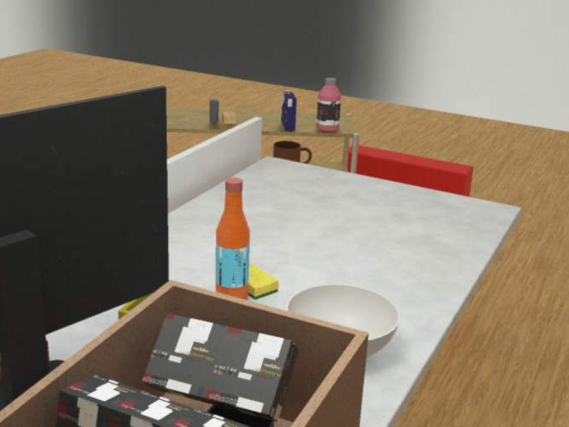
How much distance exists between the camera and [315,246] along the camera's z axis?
165.2cm

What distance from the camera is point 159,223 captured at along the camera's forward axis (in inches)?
45.99

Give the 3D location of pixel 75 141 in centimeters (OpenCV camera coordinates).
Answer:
(-27.2, -9.3, 101.9)

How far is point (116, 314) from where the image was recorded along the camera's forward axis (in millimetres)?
1361

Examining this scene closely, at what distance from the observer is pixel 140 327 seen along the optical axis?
1052 mm

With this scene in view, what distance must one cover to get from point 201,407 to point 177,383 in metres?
0.15

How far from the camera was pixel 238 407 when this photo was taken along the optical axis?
3.158 ft

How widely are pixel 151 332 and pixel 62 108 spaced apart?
0.33 m

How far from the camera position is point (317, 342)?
1.04 metres

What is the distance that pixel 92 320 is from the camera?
1340 millimetres

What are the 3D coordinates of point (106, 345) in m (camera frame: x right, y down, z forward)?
(-0.223, 0.165, 0.981)

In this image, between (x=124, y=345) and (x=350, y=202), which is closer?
(x=124, y=345)

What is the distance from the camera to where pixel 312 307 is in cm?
134.4

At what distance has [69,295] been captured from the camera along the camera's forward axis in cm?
108.8

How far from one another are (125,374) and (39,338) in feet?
0.41

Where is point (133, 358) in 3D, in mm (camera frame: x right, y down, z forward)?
(-203, 195, 1050)

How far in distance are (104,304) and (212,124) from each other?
3.954 ft

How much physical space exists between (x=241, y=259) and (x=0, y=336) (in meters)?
0.47

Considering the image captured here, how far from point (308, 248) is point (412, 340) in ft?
1.25
